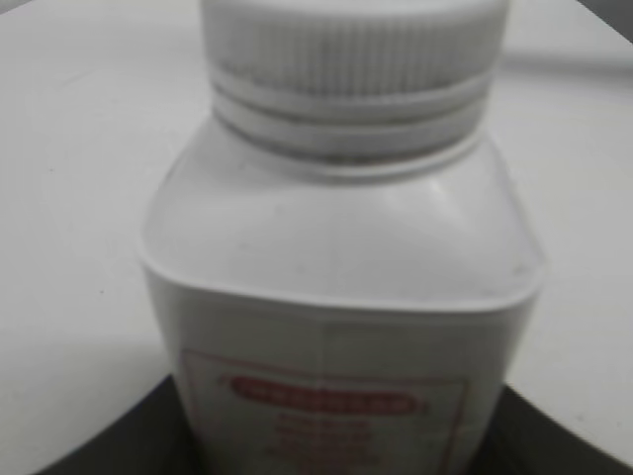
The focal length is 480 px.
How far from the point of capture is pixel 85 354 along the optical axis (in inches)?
6.59

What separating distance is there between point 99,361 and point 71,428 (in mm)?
23

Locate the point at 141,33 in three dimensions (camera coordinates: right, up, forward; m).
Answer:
(-0.135, 0.145, 0.371)

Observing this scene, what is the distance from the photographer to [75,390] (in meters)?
0.158

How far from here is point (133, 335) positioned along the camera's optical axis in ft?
0.572

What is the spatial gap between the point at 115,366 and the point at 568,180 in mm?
233

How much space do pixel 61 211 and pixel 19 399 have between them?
9.2 centimetres

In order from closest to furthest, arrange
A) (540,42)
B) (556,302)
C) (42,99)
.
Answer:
1. (556,302)
2. (42,99)
3. (540,42)

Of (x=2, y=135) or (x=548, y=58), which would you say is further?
(x=548, y=58)

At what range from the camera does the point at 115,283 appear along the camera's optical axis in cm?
19.1

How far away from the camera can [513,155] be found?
276mm

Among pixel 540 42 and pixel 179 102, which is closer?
pixel 179 102

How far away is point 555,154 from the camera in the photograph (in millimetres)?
279

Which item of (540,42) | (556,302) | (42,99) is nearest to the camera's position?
(556,302)

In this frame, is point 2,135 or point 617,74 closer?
point 2,135

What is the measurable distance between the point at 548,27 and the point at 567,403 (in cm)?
39.5

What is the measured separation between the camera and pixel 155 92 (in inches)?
12.16

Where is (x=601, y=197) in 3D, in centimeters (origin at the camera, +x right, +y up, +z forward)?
(14.3, 1.3, 24.9)

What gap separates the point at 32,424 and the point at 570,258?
21.2cm

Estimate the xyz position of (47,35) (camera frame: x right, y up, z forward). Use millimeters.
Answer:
(-192, 134, 347)

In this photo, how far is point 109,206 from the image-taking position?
225 millimetres

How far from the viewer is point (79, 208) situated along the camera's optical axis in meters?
0.221

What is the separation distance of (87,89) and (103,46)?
0.209ft
